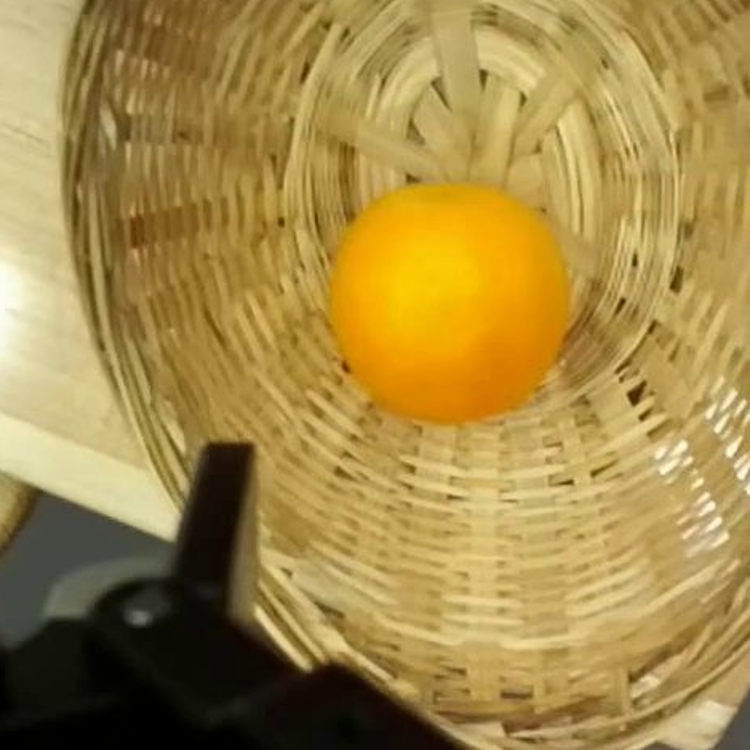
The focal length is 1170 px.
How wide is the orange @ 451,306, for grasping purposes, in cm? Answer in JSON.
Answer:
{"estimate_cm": 5.5}
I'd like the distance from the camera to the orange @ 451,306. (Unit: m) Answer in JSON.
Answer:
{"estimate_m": 0.250}
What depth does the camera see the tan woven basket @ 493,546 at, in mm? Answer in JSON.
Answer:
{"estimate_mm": 297}
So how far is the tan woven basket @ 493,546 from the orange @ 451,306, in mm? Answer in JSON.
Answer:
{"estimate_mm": 77}
